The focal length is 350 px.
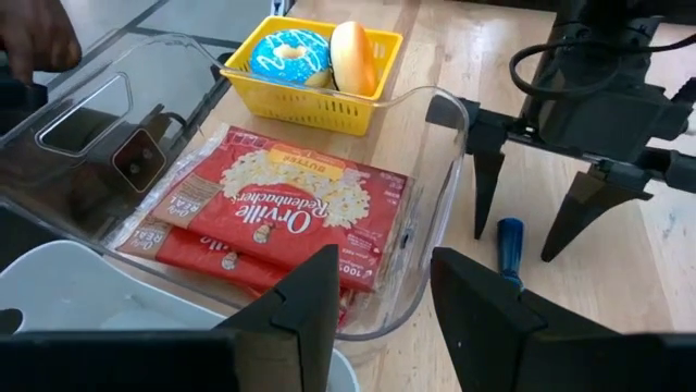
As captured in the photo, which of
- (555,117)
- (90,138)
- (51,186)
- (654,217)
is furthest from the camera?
(654,217)

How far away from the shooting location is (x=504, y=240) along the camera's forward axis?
0.268m

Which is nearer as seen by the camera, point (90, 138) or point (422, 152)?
point (90, 138)

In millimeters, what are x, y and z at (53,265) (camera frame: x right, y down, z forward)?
(-171, 39, 201)

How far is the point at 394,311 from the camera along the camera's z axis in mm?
245

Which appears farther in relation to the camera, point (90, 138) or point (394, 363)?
point (90, 138)

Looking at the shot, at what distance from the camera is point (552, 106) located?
19.0 cm

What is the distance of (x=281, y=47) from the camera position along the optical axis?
0.337 m

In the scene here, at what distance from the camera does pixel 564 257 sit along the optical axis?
268 millimetres

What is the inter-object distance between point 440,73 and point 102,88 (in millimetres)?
335

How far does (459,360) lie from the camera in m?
0.084

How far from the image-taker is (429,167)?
0.324 meters

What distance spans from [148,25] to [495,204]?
7.910ft

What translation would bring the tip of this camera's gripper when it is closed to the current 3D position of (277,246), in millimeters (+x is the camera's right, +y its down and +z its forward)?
(-60, 15, 132)

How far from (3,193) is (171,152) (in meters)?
0.139

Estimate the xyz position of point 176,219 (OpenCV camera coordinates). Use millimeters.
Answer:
(-123, 16, 249)

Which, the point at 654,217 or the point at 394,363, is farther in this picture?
the point at 654,217

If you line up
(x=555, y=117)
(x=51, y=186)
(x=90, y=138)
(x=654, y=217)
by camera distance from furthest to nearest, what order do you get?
(x=654, y=217) > (x=90, y=138) > (x=51, y=186) > (x=555, y=117)

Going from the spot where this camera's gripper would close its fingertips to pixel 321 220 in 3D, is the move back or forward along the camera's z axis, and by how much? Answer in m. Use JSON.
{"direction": "forward", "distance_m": 0.135}

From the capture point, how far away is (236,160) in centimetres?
26.9

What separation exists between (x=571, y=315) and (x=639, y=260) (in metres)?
0.274

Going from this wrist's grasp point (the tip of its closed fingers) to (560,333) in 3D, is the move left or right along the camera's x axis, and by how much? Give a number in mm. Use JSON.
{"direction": "right", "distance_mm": 23}

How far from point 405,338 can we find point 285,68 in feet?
0.814

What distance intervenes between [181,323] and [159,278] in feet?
0.129

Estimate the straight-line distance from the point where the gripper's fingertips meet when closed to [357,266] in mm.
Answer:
132

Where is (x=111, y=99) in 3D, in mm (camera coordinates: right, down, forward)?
(-179, -73, 262)

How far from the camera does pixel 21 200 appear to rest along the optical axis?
0.683 ft
